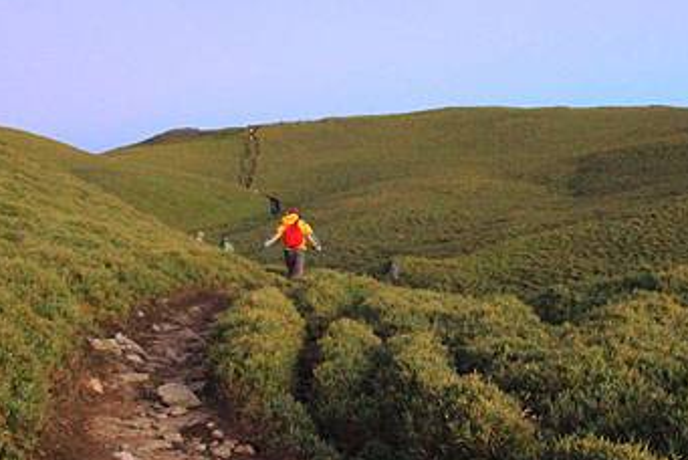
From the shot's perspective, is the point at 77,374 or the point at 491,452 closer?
the point at 491,452

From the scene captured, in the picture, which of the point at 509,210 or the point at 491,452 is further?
the point at 509,210

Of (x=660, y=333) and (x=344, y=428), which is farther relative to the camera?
(x=660, y=333)

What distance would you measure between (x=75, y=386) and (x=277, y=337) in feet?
12.0

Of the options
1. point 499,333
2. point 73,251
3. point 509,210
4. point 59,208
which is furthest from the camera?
point 509,210

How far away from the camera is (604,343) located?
1164 cm

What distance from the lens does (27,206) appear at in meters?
22.3

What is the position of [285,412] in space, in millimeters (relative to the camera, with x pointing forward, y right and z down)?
(10103, -759, 2388)

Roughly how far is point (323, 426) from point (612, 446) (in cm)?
420

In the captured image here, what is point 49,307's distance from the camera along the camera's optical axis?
1208 cm

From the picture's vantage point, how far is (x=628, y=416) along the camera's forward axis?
316 inches

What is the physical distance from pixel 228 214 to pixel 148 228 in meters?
47.2

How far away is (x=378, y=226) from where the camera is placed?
2354 inches

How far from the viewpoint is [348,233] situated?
58.9m

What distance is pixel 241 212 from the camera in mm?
77627

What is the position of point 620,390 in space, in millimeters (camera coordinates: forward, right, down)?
(8804, 3222, 1864)

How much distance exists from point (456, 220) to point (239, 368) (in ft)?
163

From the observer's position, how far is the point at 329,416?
1004 cm

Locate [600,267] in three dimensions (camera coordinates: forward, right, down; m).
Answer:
(39.12, 13.36, 1.94)

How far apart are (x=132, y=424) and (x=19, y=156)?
32.3 metres

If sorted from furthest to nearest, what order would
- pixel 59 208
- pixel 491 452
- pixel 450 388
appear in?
pixel 59 208, pixel 450 388, pixel 491 452

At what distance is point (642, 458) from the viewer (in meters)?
6.58

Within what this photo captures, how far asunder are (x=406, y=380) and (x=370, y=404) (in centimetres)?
58
